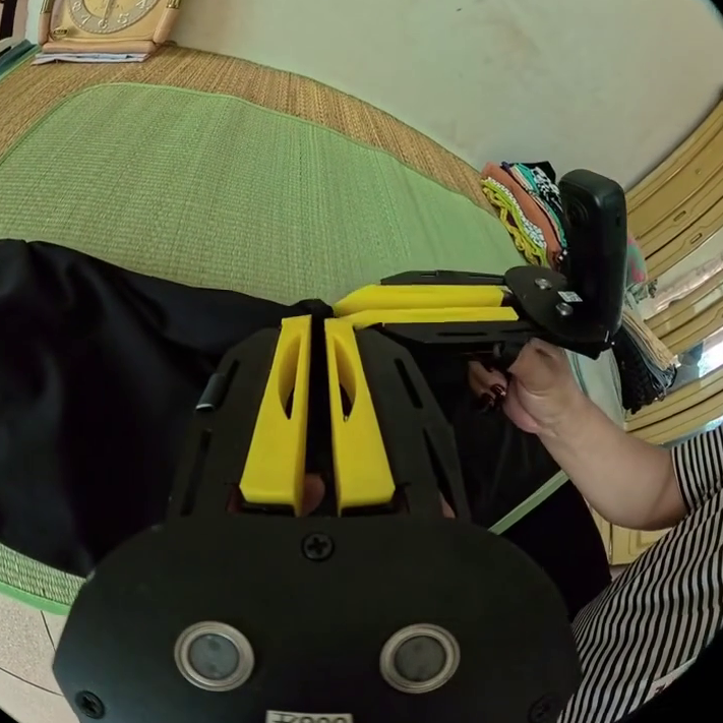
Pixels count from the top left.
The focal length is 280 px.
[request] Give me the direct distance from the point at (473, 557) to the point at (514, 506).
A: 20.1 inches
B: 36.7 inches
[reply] A: 20.1 inches
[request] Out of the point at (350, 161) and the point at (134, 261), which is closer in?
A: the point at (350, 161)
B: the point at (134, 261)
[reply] B: the point at (134, 261)
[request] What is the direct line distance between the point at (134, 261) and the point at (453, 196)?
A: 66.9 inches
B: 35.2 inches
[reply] B: 35.2 inches
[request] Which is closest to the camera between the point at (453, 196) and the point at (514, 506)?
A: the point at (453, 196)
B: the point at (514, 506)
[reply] B: the point at (514, 506)
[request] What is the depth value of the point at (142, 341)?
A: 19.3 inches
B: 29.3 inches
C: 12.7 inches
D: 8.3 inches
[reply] D: 8.3 inches
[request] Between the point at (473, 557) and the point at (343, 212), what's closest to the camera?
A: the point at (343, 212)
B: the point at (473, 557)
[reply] B: the point at (473, 557)
